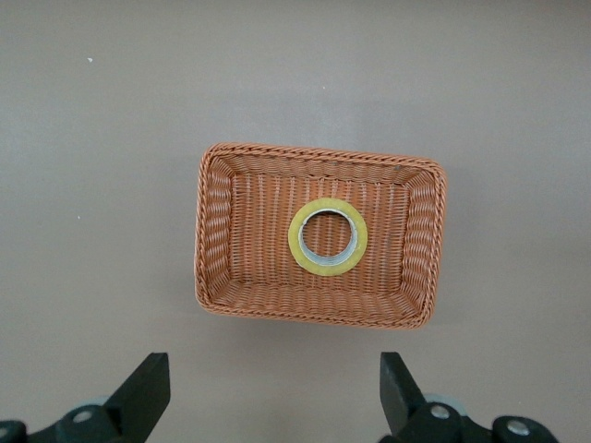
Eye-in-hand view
Operator: Please report the distance between the lens and the spot at (167, 82).
Robot: The distance from the camera to the spot at (167, 82) is 0.546m.
Operator: Between the spot at (80, 81) and the spot at (150, 163), what's the distance?
Robot: Taking depth into account, the spot at (80, 81) and the spot at (150, 163) are 0.165m apart.
Operator: please estimate depth for the spot at (372, 348)
Robot: The camera sees the spot at (372, 348) at a depth of 0.575m.
Operator: I'd like the distance from the camera to the spot at (80, 81).
Robot: The camera depth at the spot at (80, 81) is 0.549m.
Operator: what's the real distance the spot at (168, 172) to the spot at (509, 36)
Robot: The straight-line distance between the spot at (168, 172) and the spot at (509, 36) is 0.555m.
Operator: Can you tell how far the spot at (168, 172) is from the camera?
Robot: The distance from the camera to the spot at (168, 172) is 0.559m.
Operator: Find the depth of the spot at (332, 76).
Robot: Along the camera's viewing axis, the spot at (332, 76) is 0.540m out.
